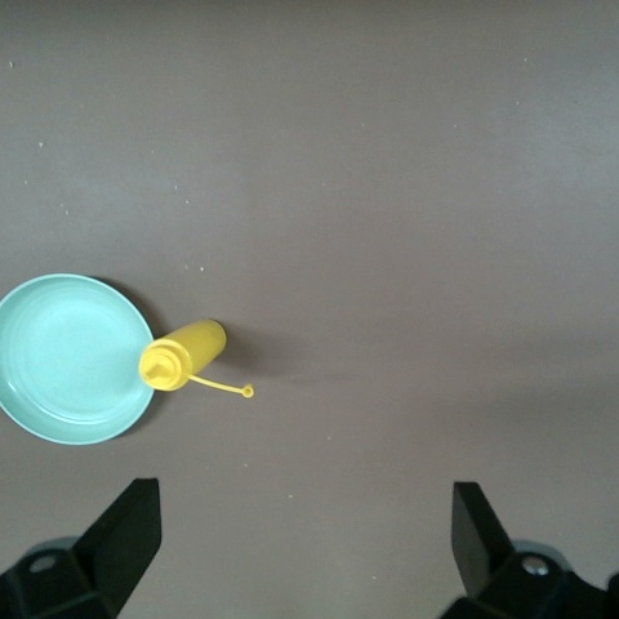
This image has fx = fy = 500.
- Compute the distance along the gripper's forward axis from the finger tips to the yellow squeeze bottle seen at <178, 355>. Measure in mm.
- The yellow squeeze bottle seen at <178, 355>: 275 millimetres.
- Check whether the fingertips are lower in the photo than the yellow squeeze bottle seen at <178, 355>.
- Yes.
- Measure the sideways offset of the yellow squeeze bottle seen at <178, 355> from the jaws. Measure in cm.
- Probably 13.1 centimetres left.
